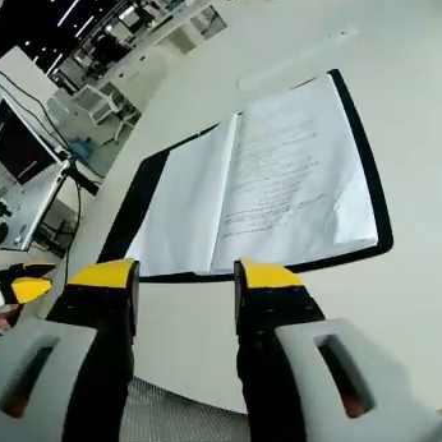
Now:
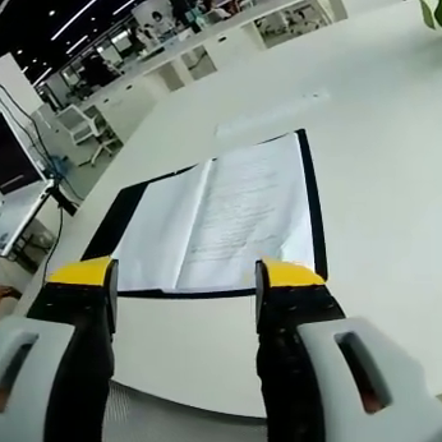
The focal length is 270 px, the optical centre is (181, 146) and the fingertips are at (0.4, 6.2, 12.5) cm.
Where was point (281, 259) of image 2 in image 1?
[337, 224]
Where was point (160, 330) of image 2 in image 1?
[192, 319]
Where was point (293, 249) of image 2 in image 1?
[349, 209]
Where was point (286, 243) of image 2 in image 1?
[340, 202]
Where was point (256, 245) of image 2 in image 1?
[303, 209]
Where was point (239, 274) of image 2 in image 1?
[285, 245]
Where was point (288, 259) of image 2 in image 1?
[343, 223]
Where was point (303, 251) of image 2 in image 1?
[361, 210]
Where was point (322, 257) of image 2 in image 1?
[383, 216]
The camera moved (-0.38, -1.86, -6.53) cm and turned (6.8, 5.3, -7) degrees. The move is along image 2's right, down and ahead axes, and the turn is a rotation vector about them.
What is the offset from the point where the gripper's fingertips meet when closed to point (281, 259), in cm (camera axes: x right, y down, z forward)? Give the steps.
In image 1: (337, 224)
Lens distortion: too large to triangulate
Depth ≈ 27.8 cm
Right of the camera ≈ 11.6 cm
Down from the camera ≈ 13.2 cm
From the fingertips = (right, down, depth) − fingertips = (11.6, 13.2, 27.8) − (0.4, 6.2, 12.5) = (11.2, 7.0, 15.3) cm
Would the fingertips close on that exact spot? no
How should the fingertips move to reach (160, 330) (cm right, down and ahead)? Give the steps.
In image 1: (192, 319)
Lens distortion: too large to triangulate
Depth ≈ 29.6 cm
Right of the camera ≈ -2.8 cm
Down from the camera ≈ 24.3 cm
From the fingertips = (right, down, depth) − fingertips = (-2.8, 24.3, 29.6) − (0.4, 6.2, 12.5) = (-3.2, 18.1, 17.1) cm
Would the fingertips close on that exact spot? no
